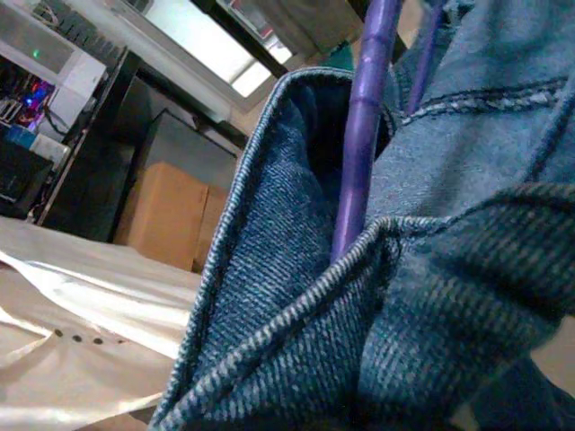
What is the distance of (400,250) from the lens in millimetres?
72

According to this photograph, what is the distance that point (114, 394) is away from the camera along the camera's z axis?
0.339 metres

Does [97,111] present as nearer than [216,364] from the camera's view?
No

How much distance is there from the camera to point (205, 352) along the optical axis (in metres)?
0.070

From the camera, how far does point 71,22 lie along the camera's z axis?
3.933 ft

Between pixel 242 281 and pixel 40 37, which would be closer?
pixel 242 281

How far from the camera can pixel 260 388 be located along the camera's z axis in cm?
6.4

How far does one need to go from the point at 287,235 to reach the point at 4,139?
43.90 inches

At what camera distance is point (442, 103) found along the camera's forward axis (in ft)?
0.365

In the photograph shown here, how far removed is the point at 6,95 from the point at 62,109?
0.847ft

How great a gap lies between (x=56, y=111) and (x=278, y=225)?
4.378 feet

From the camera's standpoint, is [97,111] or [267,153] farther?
[97,111]

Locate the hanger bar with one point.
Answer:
(358, 162)

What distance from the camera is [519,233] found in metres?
0.067

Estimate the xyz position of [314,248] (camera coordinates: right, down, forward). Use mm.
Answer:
(5, 7, 79)

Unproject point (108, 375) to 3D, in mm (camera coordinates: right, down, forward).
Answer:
(-176, 157, 352)

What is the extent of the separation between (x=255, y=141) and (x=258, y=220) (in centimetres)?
2.0

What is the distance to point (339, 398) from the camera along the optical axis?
0.224ft
